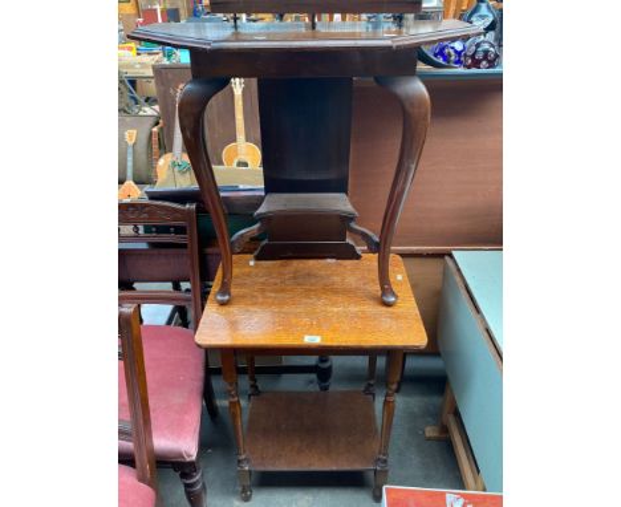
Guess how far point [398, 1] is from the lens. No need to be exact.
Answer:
1.5 meters
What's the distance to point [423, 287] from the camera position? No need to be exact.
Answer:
2.4 meters
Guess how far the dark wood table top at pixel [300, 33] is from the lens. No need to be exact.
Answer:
1.5 meters
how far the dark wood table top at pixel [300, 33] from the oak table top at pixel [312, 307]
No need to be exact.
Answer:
0.8 meters
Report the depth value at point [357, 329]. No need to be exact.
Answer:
1.7 meters
